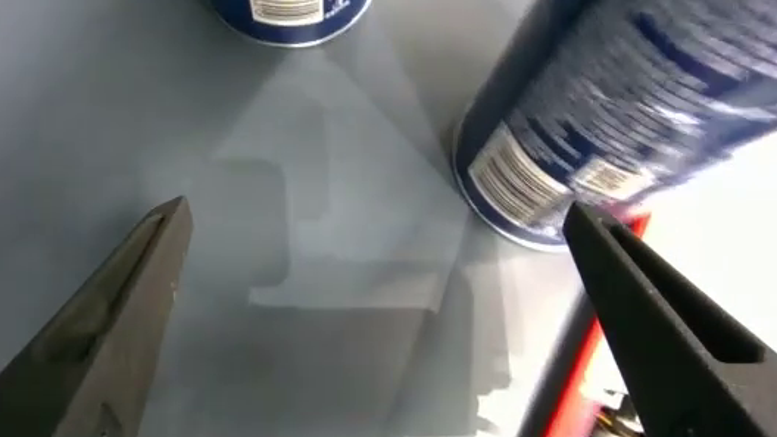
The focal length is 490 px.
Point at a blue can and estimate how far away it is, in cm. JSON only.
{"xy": [292, 3], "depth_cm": 16.3}
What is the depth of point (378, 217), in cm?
17.6
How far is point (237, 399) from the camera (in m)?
0.16
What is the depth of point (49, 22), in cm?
19.6
